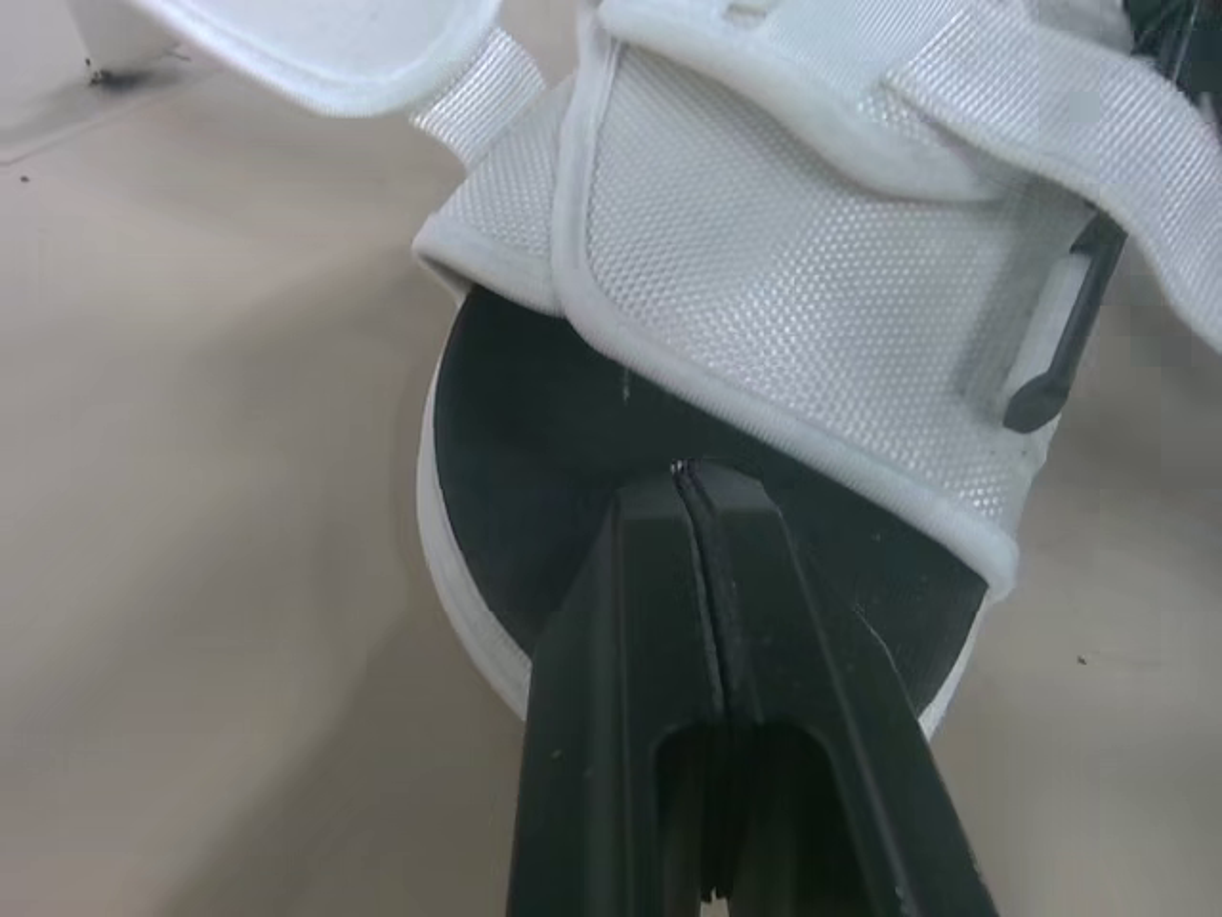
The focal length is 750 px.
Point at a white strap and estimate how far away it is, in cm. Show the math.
Pixel: (1075, 113)
Endpoints: (1073, 190), (1163, 78)
Span in the image = sqrt((1163 - 1073)**2 + (190 - 78)**2) = 144 px
True span ~ 2.1 cm
Distance = focal length * true span / span in the image = 750 * 2.1 / 144 = 10.9 cm
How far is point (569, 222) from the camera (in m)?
0.118
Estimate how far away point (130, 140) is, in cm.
20.7
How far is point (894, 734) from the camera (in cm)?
5.7
